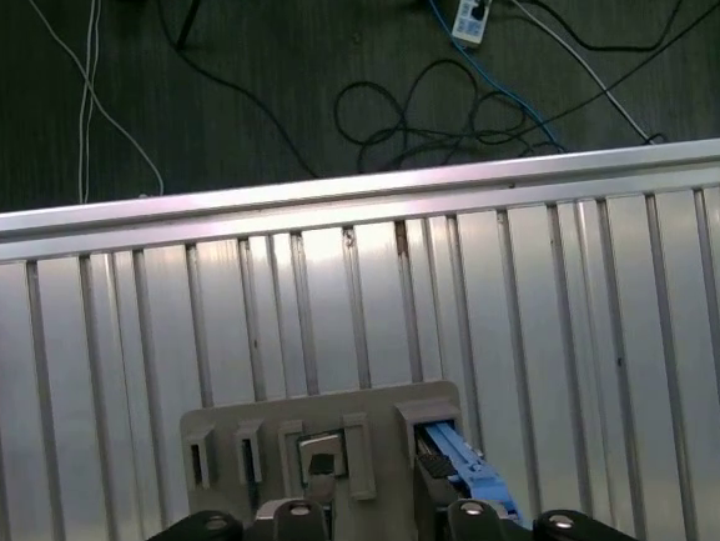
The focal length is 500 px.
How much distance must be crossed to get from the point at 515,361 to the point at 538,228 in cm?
10.5

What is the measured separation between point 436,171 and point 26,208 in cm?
117.8

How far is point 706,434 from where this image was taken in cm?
38.8

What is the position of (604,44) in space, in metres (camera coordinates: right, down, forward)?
(0.629, -0.581, 1.299)

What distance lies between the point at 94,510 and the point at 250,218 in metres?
0.248

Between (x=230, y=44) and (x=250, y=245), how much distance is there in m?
1.035

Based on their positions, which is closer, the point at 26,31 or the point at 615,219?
the point at 615,219

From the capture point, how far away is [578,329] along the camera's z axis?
38.7cm

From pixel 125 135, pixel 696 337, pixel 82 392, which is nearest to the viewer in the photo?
pixel 82 392

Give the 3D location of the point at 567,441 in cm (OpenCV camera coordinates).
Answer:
(16.0, 13.2, 38.1)

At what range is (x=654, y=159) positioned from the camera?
395 mm

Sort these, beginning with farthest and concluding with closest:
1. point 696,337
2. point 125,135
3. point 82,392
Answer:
point 125,135 → point 696,337 → point 82,392

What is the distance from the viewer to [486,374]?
0.380 m

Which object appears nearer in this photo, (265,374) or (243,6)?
(265,374)

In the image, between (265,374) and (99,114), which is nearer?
(265,374)

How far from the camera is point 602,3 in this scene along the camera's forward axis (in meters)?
1.303

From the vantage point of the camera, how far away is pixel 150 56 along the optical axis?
1212mm

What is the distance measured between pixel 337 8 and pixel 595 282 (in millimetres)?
1111

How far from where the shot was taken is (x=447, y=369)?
0.377 m

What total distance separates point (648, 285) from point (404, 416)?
0.222 metres

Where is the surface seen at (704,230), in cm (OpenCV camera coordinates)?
(27.5, -3.2, 40.0)

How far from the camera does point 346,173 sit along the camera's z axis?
122.6 centimetres

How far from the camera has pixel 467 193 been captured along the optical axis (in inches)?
15.42
